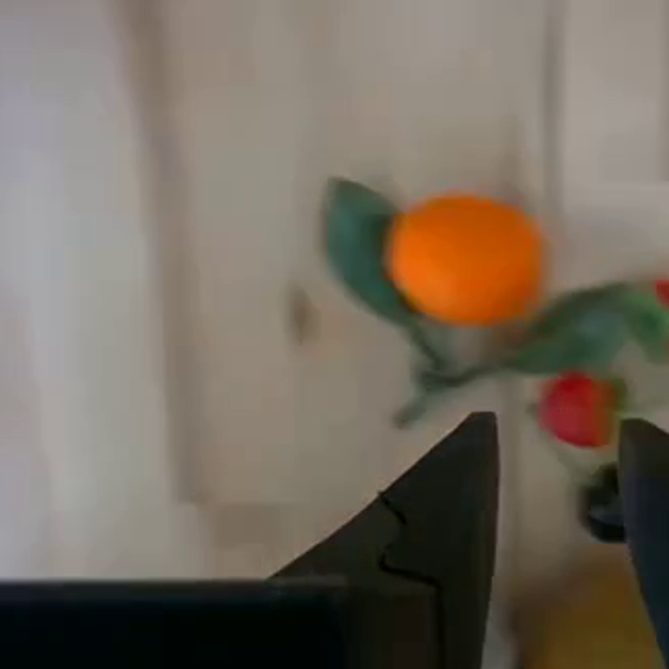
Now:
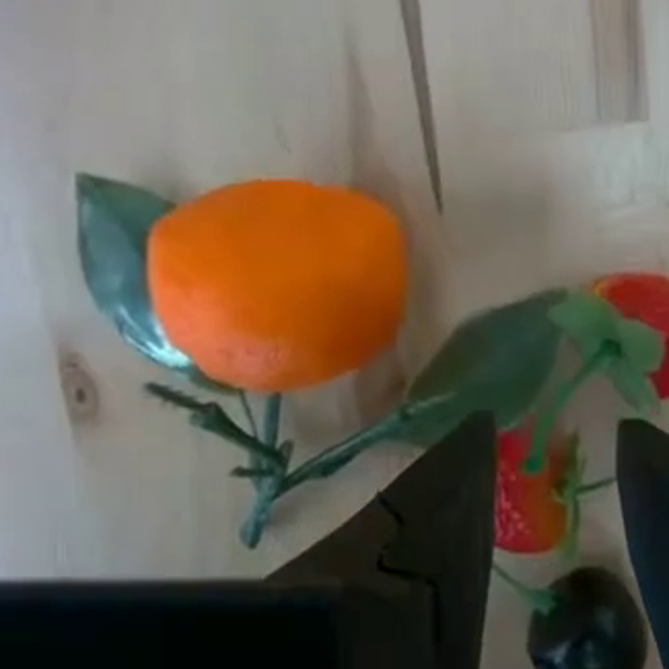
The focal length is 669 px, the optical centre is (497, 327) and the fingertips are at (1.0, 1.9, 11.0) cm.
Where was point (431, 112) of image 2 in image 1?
[558, 159]
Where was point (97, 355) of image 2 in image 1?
[315, 292]
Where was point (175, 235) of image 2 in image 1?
[413, 229]
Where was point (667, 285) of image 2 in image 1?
out of view
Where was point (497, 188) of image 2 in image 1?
[596, 212]
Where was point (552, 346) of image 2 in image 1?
[616, 320]
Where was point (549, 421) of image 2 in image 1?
[605, 366]
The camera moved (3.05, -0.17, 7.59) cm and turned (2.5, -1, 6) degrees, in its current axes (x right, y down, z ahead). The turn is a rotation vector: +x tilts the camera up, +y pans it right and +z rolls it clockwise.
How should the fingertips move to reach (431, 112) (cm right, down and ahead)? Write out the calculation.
In image 1: (558, 159)
Lens distortion: small
Without the rotation = (558, 159) rotated by (-2.5, 1, -6) degrees = (553, 183)
Disparity in x = 553 - 431 = 122 px
Pixels from centre = 553 - 497 = 56 px
Depth = (focal length * move right - pixels from centre * move ahead) / disparity = (669 * 3.05 - 56 * 7.59) / 122 = (2040.45 - 425.04) / 122 = 1615.41 / 122 = 13.2 cm
Right of the camera = (x - centre x) * depth / focal length = (431 - 497) * 13.2 / 669 = -1.3 cm
Down from the camera = (y - centre y) * depth / focal length = (112 - 327) * 13.2 / 669 = -4.2 cm
From the fingertips = (right, down, depth) - fingertips = (-1.3, -4.2, 13.2) - (1.0, 1.9, 11.0) = (-2.3, -6.1, 2.2) cm
Between the fingers? no
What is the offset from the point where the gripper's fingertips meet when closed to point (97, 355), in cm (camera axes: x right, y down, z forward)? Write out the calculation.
In image 1: (315, 292)
Lens distortion: small
Without the rotation = (315, 292) rotated by (-2.5, 1, -6) degrees = (326, 340)
Disparity in x = 326 - 97 = 229 px
Pixels from centre = 326 - 497 = -171 px
Depth = (focal length * move right - pixels from centre * move ahead) / disparity = (669 * 3.05 - (-171) * 7.59) / 229 = (2040.45 - (-1297.89)) / 229 = 3338.34 / 229 = 14.6 cm
Right of the camera = (x - centre x) * depth / focal length = (97 - 497) * 14.6 / 669 = -8.7 cm
Down from the camera = (y - centre y) * depth / focal length = (355 - 327) * 14.6 / 669 = 0.6 cm
From the fingertips = (right, down, depth) - fingertips = (-8.7, 0.6, 14.6) - (1.0, 1.9, 11.0) = (-9.7, -1.3, 3.6) cm
Between the fingers? no
